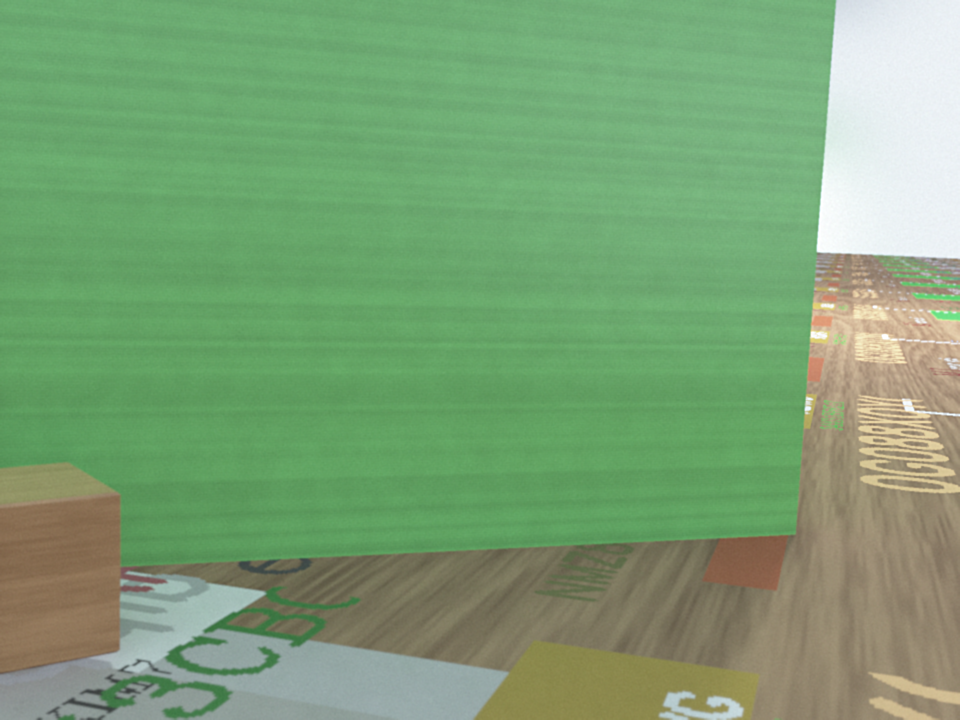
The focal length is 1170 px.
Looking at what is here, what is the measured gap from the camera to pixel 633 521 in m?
0.291

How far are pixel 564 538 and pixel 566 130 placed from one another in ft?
0.321

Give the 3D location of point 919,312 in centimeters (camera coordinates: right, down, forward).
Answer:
(45.2, -4.9, 120.8)

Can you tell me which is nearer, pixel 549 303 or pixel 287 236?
pixel 287 236

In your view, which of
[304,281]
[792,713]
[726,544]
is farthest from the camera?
[726,544]

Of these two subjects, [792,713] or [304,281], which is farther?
[304,281]

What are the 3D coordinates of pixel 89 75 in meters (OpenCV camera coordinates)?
(-0.080, -0.058, 0.241)

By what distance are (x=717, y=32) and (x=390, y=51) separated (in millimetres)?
81

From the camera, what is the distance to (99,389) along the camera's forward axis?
249 mm

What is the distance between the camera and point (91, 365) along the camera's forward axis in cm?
24.8

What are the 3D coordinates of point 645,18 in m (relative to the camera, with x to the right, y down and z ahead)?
(0.039, -0.080, 0.275)

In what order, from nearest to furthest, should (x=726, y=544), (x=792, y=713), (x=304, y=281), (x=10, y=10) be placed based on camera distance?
1. (x=792, y=713)
2. (x=10, y=10)
3. (x=304, y=281)
4. (x=726, y=544)

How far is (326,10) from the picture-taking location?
0.831 ft

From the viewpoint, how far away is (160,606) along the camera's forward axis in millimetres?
231

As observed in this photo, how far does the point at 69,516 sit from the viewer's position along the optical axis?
0.650 ft

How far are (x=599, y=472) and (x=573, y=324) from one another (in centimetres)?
3.7

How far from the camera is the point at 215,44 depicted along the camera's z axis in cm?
24.7

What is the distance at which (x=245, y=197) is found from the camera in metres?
0.253

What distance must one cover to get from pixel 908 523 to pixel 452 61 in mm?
177

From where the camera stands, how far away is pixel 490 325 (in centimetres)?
27.4

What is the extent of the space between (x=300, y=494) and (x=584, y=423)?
70mm

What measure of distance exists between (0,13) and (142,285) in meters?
0.060

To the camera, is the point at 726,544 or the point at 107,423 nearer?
the point at 107,423
